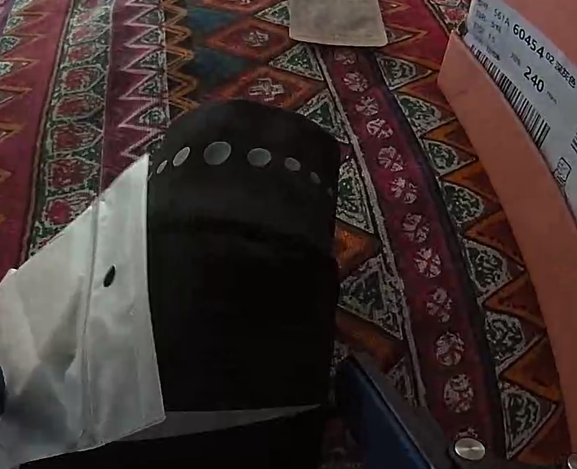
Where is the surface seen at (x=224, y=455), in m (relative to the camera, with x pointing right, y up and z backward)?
(-0.011, -0.042, -0.084)

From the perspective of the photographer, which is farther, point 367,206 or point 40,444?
point 367,206

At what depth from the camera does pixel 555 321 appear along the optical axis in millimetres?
135

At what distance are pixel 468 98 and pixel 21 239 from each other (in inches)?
6.98

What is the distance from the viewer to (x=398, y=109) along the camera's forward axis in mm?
183

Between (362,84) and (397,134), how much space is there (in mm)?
29

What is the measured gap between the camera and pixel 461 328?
5.44 inches

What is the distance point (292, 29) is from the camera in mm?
208

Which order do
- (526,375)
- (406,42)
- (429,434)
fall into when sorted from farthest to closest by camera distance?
(406,42), (526,375), (429,434)

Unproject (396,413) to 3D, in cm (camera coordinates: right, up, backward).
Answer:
(2.0, -3.1, -8.0)

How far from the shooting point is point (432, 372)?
0.131 m

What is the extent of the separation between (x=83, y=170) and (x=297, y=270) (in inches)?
4.54

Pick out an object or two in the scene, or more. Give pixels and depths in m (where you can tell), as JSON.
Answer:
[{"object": "barcode label", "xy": [573, 120]}, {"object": "small grey flat sachet", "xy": [335, 4], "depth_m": 0.218}]

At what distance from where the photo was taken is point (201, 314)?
3.31 inches

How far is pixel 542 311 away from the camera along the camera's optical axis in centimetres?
14.1

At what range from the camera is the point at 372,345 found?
0.136 m

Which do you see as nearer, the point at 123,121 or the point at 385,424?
the point at 385,424

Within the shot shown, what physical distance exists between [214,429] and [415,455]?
0.037 meters
